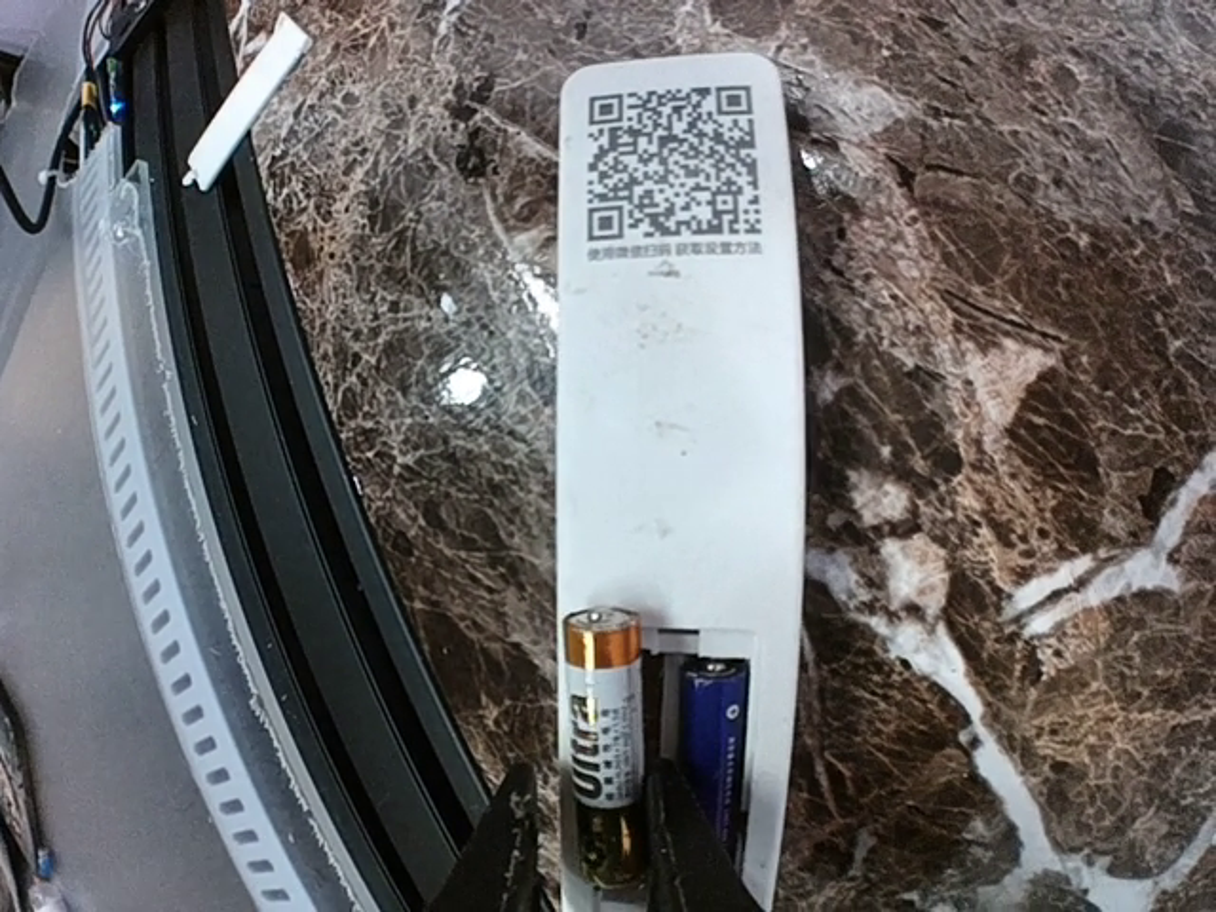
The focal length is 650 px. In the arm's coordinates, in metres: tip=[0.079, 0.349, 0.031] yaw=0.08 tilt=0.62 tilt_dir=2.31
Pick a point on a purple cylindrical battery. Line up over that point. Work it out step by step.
Purple cylindrical battery: at (711, 683)
Where the gripper would land: (592, 788)
Gap right in the image ≈ 0.019 m
Gap up in the image ≈ 0.021 m
Image right, in the arm's axes = (cos(yaw), sin(yaw)) = (cos(0.08), sin(0.08)) = (0.997, 0.080)
Image up, in the arm's axes = (-sin(yaw), cos(yaw)) = (-0.080, 0.997)
Move = gap right × image right + gap up × image up = 0.019 × (0.997, 0.080) + 0.021 × (-0.080, 0.997) = (0.017, 0.022) m
Target = tip + move = (0.079, 0.349) + (0.017, 0.022) = (0.096, 0.371) m
Length of the move = √(0.017² + 0.022²) = 0.028 m
Lined up already (within 0.02 m)? 0.028 ≥ 0.02, so no
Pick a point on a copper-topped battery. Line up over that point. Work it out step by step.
Copper-topped battery: at (601, 635)
Where the gripper would land: (592, 788)
Gap right in the image ≈ 0.006 m
Gap up in the image ≈ 0.029 m
Image right, in the arm's axes = (cos(yaw), sin(yaw)) = (cos(0.08), sin(0.08)) = (0.997, 0.080)
Image up, in the arm's axes = (-sin(yaw), cos(yaw)) = (-0.080, 0.997)
Move = gap right × image right + gap up × image up = 0.006 × (0.997, 0.080) + 0.029 × (-0.080, 0.997) = (0.004, 0.029) m
Target = tip + move = (0.079, 0.349) + (0.004, 0.029) = (0.083, 0.378) m
Length of the move = √(0.004² + 0.029²) = 0.029 m
Lined up already (within 0.02 m)? 0.029 ≥ 0.02, so no
